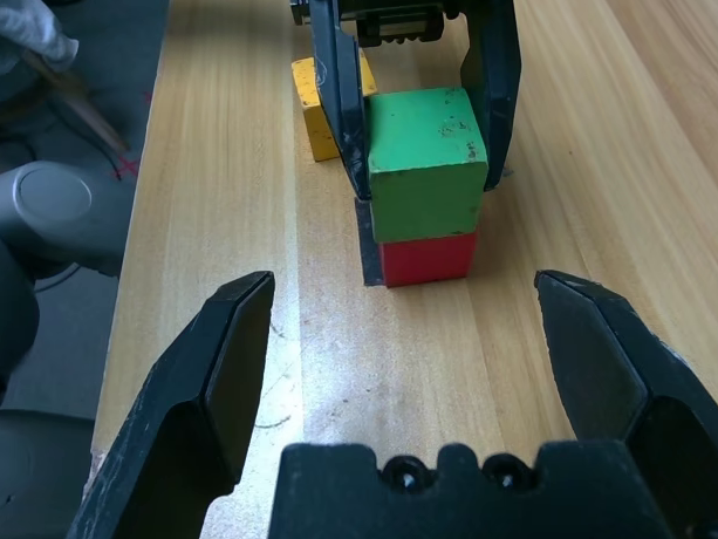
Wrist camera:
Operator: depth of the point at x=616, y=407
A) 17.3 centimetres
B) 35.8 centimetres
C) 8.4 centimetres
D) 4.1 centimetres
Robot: C
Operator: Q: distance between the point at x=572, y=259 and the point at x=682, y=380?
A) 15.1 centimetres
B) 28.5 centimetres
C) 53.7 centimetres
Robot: A
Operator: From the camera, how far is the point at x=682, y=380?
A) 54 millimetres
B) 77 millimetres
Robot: B
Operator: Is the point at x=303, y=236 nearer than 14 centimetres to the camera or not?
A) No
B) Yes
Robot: A
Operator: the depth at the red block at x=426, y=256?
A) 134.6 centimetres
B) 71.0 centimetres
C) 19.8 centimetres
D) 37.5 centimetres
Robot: C
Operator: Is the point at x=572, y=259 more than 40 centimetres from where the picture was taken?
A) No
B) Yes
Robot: A
